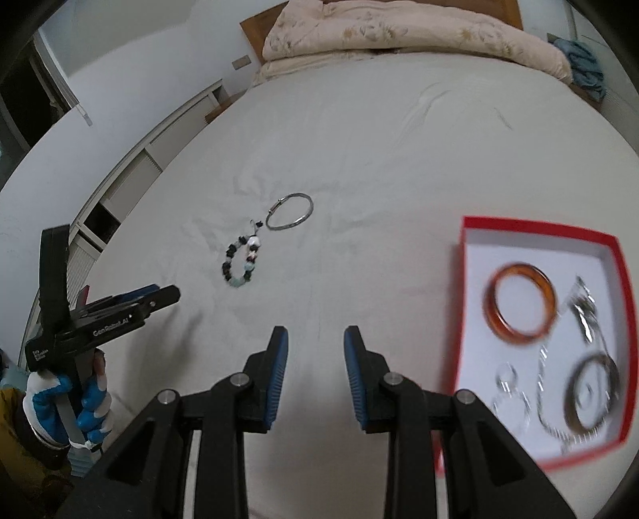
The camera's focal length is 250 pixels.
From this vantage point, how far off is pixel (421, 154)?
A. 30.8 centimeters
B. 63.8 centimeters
A

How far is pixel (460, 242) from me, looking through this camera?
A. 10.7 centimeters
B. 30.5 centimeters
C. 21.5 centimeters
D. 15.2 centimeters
C

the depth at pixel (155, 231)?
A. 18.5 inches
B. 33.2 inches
A

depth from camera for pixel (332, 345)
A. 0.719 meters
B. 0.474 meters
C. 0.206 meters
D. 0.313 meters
C

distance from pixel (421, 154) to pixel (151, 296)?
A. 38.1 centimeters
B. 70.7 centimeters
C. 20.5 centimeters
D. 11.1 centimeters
A

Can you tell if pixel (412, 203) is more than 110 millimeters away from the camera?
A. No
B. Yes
B

